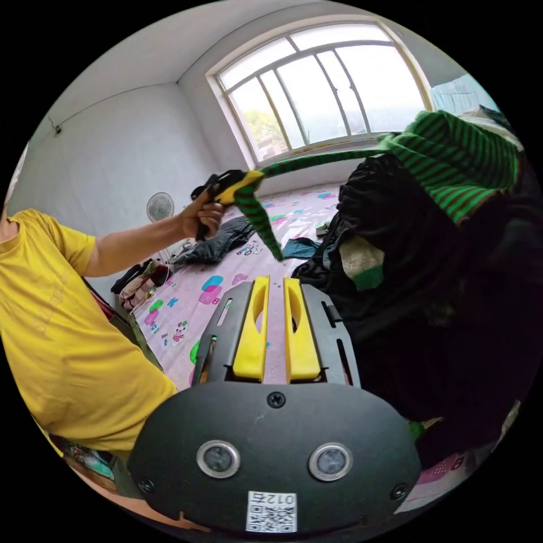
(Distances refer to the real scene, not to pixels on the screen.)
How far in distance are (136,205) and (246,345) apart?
2.287m

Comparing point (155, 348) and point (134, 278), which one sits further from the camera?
point (134, 278)

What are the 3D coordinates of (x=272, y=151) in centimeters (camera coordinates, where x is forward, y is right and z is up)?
(181.6, 2.4, 172.5)

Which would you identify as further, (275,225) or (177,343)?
(275,225)

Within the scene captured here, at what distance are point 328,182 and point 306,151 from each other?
1.510 ft

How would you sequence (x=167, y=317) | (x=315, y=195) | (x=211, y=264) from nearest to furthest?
1. (x=167, y=317)
2. (x=211, y=264)
3. (x=315, y=195)

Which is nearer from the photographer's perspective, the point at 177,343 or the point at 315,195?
the point at 177,343

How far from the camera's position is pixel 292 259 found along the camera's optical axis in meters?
0.752

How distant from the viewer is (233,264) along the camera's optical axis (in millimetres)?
926

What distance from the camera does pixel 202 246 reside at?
111.3 cm

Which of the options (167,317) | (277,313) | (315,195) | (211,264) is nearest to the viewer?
(277,313)

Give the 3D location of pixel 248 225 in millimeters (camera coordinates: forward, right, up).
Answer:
(1225, -180, 406)

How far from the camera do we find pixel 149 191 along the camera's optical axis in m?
1.496

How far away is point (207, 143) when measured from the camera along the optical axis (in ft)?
6.181

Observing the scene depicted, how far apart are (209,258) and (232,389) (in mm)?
1021

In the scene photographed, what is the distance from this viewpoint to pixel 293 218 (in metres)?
1.161

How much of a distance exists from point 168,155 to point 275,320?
8.222 feet

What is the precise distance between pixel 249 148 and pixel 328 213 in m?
1.832

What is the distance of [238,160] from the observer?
196.2 cm

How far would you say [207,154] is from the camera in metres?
1.961

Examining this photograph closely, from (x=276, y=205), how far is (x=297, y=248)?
3.375ft

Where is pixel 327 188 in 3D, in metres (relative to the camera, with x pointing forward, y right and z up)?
(1.532, 0.615, 0.961)

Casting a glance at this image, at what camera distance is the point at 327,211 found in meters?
1.054
